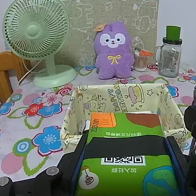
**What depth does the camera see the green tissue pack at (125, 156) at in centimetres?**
9.0 cm

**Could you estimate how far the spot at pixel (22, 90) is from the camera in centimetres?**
58.8 cm

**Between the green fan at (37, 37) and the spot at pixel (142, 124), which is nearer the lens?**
the spot at pixel (142, 124)

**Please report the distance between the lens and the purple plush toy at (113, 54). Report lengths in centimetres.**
58.0 cm

